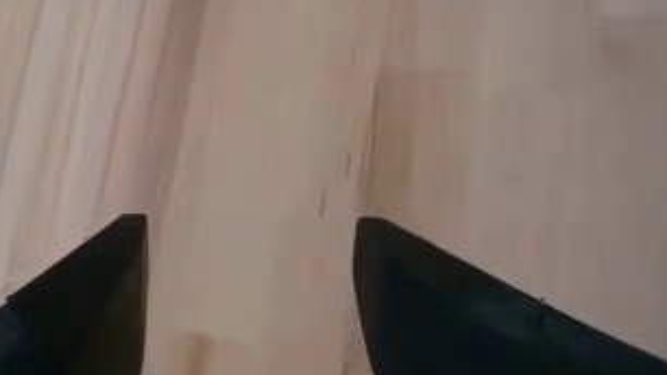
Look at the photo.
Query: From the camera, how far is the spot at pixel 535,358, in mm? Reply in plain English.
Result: The spot at pixel 535,358 sits 70 mm from the camera.
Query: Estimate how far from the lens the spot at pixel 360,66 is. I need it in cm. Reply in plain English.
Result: The z-distance from the camera to the spot at pixel 360,66 is 36.9 cm.
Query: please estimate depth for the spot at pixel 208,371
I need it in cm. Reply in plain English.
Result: Measured from the camera, the spot at pixel 208,371 is 36.6 cm away.
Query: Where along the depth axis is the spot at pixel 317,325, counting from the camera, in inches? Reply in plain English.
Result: Along the camera's viewing axis, the spot at pixel 317,325 is 13.8 in out.
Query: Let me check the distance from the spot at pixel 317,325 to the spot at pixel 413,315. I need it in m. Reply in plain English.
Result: Going straight from the spot at pixel 317,325 to the spot at pixel 413,315 covers 0.266 m.
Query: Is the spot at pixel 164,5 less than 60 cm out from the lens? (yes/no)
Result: yes
